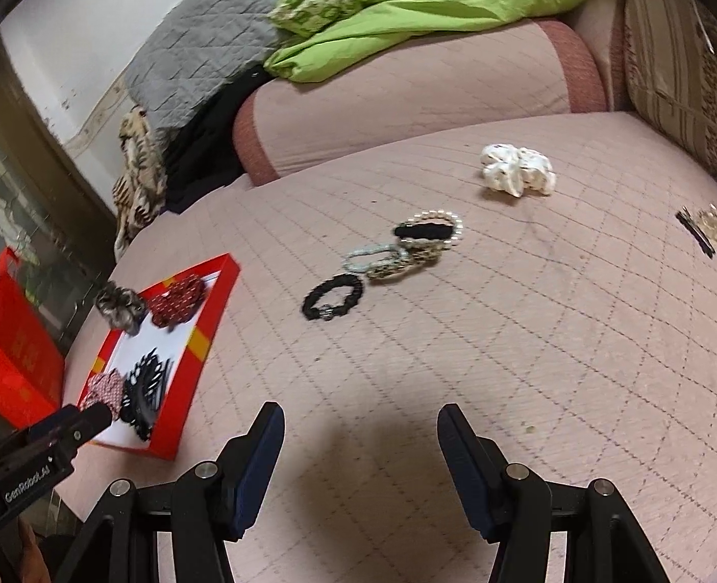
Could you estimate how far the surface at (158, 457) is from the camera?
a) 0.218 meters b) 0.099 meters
a
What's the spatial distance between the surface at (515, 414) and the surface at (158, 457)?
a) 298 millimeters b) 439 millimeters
a
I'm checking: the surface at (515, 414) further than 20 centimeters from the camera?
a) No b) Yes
a
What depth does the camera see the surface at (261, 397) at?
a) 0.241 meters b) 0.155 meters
a
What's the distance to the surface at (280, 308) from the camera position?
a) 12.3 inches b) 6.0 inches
a
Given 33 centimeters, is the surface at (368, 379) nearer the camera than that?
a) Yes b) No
a
